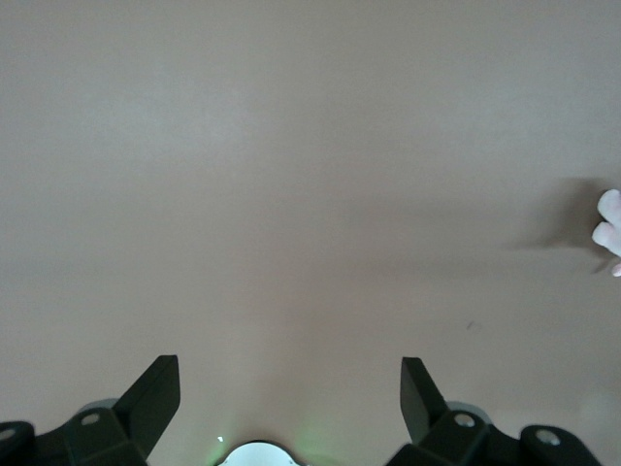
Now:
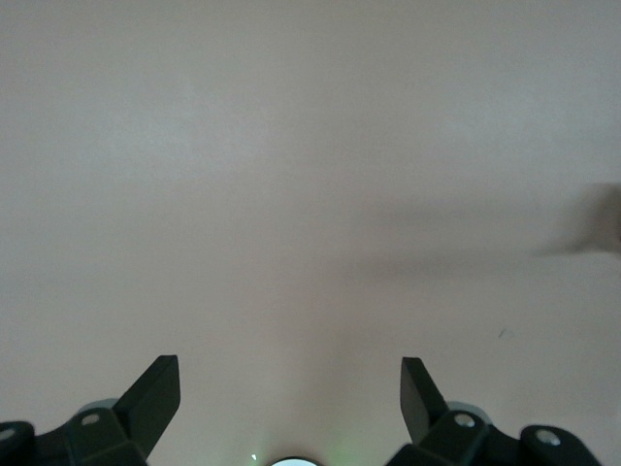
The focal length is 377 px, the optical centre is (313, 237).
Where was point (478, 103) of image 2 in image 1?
[452, 92]
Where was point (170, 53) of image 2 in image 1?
[141, 32]
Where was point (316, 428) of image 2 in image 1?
[283, 413]
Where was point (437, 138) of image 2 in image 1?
[409, 127]
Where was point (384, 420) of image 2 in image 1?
[351, 408]
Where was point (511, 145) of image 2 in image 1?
[484, 136]
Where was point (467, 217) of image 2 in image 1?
[438, 208]
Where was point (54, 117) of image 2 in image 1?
[23, 94]
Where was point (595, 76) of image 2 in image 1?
[570, 68]
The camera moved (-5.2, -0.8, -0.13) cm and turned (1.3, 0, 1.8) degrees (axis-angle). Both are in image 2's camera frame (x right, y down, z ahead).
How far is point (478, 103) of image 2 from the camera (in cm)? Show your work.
In image 1: (452, 92)
Lens distortion: small
With the camera's turn undone = (452, 92) rotated by (-1.3, 0, -1.8) degrees = (446, 97)
Disparity in x = 446 - 478 = -32 px
Pixels from centre = 446 - 313 = 133 px
Depth = (focal length * move right - pixels from centre * move ahead) / disparity = (377 * (-5.2) - 133 * (-0.13)) / (-32) = (-1960.4 - (-17.29)) / (-32) = -1943.11 / (-32) = 60.7 cm
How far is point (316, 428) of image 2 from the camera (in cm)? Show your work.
In image 1: (283, 413)
Lens distortion: small
With the camera's turn undone = (283, 413) rotated by (-1.3, 0, -1.8) degrees = (288, 424)
Disparity in x = 288 - 316 = -28 px
Pixels from centre = 288 - 313 = -25 px
Depth = (focal length * move right - pixels from centre * move ahead) / disparity = (377 * (-5.2) - (-25) * (-0.13)) / (-28) = (-1960.4 - 3.25) / (-28) = -1963.65 / (-28) = 70.1 cm
